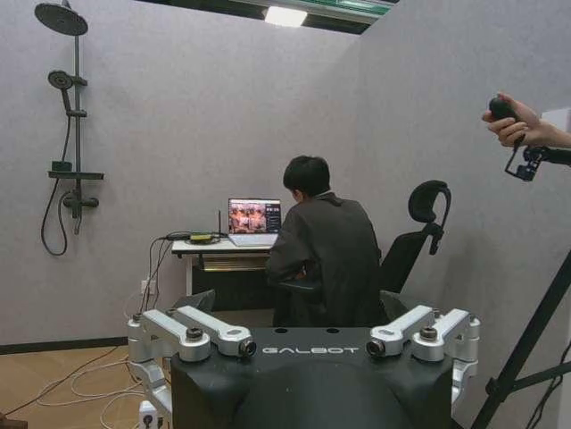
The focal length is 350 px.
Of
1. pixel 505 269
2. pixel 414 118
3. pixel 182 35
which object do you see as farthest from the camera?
pixel 182 35

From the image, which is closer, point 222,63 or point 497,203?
point 497,203

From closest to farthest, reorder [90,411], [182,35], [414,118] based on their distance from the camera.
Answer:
1. [90,411]
2. [414,118]
3. [182,35]

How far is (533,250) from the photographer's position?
47.22 inches

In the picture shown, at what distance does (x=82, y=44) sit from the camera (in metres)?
2.061

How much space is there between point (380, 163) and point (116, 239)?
174.9cm

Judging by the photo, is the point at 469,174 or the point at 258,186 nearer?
the point at 469,174

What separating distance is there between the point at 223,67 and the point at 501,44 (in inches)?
62.06

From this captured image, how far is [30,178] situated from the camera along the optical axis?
206.4 centimetres

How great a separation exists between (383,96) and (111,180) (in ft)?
5.862

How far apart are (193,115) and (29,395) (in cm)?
177.8

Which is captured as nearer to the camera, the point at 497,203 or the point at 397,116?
the point at 497,203

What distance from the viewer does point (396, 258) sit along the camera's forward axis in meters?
1.321

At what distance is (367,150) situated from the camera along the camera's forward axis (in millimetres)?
2375

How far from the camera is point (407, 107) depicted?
76.41 inches

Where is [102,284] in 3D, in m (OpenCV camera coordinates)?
(-1.149, 0.434, 2.226)

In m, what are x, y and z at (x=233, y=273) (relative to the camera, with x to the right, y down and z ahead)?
(-0.306, 0.358, 2.233)

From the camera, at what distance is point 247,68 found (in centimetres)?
231.6

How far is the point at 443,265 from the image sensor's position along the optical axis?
161.8 centimetres

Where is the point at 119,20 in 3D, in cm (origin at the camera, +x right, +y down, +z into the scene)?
(-98.3, -119.4, 209.6)

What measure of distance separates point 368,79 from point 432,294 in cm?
149.1

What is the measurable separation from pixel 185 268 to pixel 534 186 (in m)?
1.953

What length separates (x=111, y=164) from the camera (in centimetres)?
216.8
